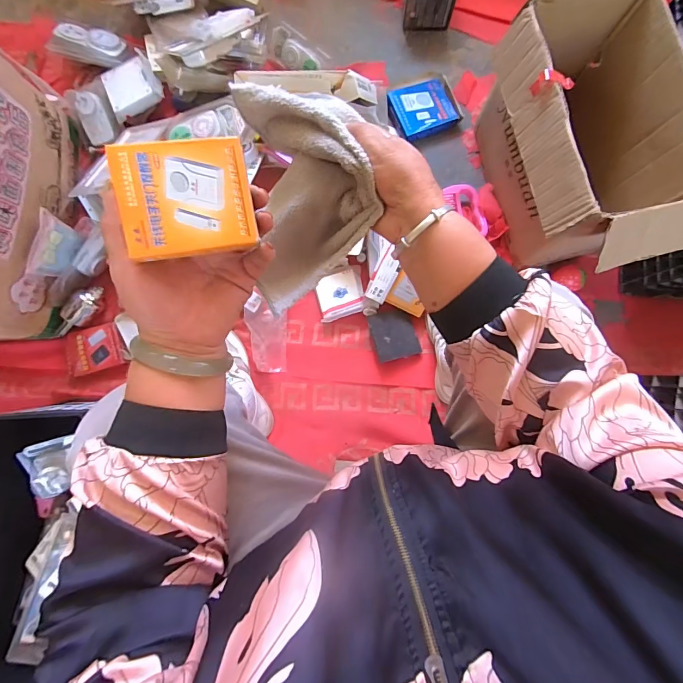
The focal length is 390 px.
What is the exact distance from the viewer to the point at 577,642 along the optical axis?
0.163 m

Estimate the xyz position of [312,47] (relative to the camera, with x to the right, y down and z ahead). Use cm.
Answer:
(-6.0, -64.6, 80.9)

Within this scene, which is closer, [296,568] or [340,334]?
[296,568]

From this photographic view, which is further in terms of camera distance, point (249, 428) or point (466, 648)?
point (249, 428)

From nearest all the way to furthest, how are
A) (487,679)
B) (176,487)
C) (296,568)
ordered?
(487,679), (296,568), (176,487)

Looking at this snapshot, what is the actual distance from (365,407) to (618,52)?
2.659 feet

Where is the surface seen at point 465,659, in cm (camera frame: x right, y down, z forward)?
(5.7, 14.2, 18.1)

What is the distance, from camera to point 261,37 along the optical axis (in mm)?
888

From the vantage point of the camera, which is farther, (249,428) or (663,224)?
(663,224)

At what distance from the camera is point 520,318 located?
28.1 centimetres

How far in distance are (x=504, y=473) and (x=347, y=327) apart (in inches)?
22.69

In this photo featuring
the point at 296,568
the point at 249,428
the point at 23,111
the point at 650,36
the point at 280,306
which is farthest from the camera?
the point at 23,111

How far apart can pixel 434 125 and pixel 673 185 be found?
1.566 feet

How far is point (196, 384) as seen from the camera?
1.008 feet

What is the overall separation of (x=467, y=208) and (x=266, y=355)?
1.786ft

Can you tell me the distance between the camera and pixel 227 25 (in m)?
0.711

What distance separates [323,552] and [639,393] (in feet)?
0.842

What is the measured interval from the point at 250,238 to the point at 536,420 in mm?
259

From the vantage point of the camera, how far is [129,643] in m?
0.245

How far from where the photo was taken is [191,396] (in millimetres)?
304

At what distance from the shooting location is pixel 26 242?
2.271 feet

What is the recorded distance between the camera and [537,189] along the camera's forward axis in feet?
1.967

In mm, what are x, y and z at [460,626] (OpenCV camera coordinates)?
(60, 139, 196)
